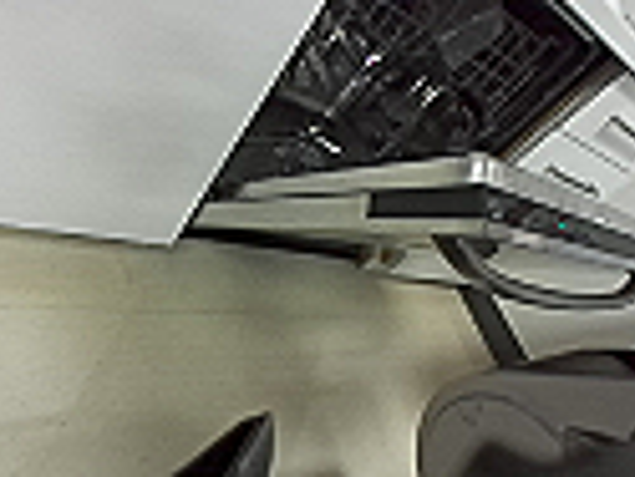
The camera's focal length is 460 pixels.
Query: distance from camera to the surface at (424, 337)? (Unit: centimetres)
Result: I'd estimate 145.3 centimetres.
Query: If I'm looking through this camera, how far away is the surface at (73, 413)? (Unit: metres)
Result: Approximately 0.785 metres.
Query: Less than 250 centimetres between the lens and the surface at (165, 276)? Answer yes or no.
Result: Yes.
